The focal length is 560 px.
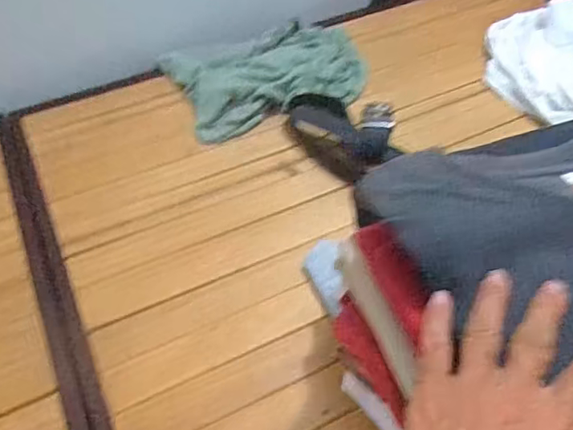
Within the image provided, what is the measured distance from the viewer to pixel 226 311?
0.617 m

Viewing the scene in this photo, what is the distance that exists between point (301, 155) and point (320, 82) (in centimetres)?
14.1

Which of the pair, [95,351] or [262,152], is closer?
[95,351]

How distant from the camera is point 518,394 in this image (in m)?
0.305

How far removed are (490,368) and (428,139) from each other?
48.3 cm

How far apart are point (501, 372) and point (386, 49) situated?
2.318 feet

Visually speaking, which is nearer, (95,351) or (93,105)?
(95,351)

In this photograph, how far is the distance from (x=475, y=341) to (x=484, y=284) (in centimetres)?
4.6

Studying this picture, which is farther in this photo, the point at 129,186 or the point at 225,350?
the point at 129,186

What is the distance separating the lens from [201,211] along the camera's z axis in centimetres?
72.2

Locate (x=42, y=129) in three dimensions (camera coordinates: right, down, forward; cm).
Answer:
(-35.2, -12.4, 81.4)

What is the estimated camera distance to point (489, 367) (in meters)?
0.319

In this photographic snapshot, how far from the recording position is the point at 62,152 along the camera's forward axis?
786 millimetres

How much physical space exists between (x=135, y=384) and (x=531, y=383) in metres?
0.376

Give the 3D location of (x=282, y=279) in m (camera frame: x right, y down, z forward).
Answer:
(-0.004, 0.073, 0.635)

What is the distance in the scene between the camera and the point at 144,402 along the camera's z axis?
0.539 metres

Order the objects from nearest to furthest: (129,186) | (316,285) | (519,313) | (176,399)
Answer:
(519,313), (176,399), (316,285), (129,186)

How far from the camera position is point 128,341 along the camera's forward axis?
582 mm

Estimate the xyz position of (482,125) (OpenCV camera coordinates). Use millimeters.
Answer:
(272, -124, 779)

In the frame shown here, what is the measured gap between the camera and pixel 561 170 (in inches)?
16.98

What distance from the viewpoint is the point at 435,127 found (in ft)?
2.558

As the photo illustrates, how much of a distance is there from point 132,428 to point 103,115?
0.496 metres

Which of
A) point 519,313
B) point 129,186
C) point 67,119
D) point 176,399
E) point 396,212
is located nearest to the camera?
point 519,313
